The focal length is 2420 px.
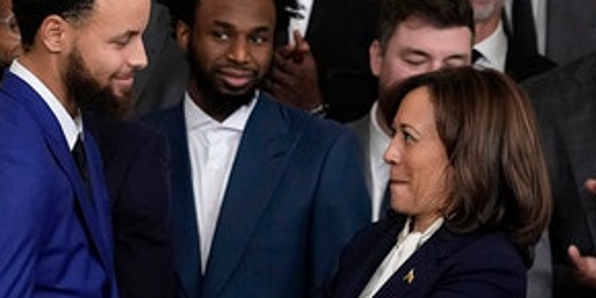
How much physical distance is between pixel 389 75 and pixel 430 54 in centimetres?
13

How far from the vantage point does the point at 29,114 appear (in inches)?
169

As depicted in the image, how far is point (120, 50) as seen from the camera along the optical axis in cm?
437

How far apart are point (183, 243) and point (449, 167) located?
125 cm

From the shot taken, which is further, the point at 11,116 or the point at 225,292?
the point at 225,292

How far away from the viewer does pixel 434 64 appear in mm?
5965

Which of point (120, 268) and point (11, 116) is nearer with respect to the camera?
point (11, 116)

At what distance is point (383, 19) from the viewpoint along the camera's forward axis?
6104 millimetres

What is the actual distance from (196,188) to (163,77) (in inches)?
28.7

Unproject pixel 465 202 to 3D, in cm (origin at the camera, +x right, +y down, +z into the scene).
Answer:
(31, 10, 454)

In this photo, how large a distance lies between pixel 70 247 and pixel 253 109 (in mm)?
1535

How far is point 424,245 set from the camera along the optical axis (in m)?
4.59

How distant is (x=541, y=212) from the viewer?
4572 millimetres

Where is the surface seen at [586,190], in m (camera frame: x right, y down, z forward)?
(0.71, 0.10, 5.97)

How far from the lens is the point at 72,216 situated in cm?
432

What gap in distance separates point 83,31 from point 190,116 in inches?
59.9

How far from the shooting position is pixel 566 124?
6.07m

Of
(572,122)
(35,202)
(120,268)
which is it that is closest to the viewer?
(35,202)

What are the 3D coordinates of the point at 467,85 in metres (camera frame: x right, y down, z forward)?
(0.32, -0.12, 4.62)

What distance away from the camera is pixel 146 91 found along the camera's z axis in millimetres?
6416

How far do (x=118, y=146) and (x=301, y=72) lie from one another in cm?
120

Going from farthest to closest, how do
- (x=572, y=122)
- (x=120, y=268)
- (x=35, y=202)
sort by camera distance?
(x=572, y=122), (x=120, y=268), (x=35, y=202)

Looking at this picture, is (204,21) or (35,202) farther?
(204,21)
